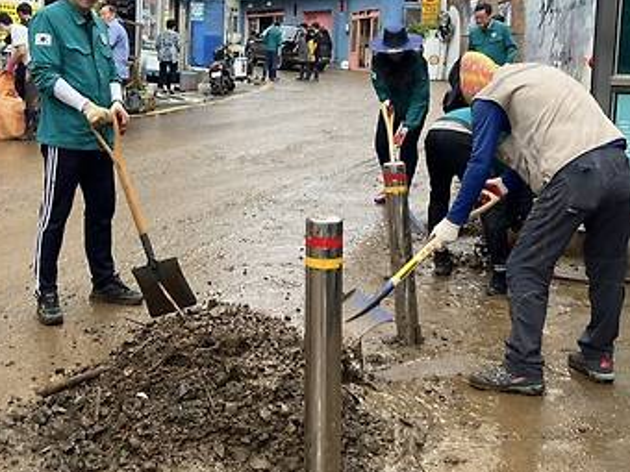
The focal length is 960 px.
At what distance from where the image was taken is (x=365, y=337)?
4.95m

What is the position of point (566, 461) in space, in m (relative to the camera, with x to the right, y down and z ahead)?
(0.92, 0.83, 3.68)

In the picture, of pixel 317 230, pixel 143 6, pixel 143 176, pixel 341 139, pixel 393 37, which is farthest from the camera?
pixel 143 6

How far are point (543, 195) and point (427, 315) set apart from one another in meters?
1.40

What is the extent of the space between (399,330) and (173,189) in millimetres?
4450

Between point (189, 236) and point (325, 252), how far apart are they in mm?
4352

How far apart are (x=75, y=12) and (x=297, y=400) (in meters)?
2.54

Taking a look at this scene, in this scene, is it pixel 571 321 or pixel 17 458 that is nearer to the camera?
pixel 17 458

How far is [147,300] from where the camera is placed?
473 centimetres

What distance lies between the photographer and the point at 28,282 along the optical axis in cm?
568

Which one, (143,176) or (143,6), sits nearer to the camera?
(143,176)

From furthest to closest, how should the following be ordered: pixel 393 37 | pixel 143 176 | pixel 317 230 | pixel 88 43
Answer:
pixel 143 176 → pixel 393 37 → pixel 88 43 → pixel 317 230

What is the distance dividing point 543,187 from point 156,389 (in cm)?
191

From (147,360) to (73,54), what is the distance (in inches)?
73.1

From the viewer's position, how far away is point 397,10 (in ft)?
135

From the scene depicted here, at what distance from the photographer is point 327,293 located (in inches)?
111

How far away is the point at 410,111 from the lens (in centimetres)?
749

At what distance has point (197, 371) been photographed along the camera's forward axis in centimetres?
377

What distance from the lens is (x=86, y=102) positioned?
4.74 m

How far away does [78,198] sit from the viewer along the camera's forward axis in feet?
27.3

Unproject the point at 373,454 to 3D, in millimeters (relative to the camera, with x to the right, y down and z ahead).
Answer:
(203, 778, 3514)

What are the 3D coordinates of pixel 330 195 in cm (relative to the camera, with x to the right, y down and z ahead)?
(14, -39, 903)
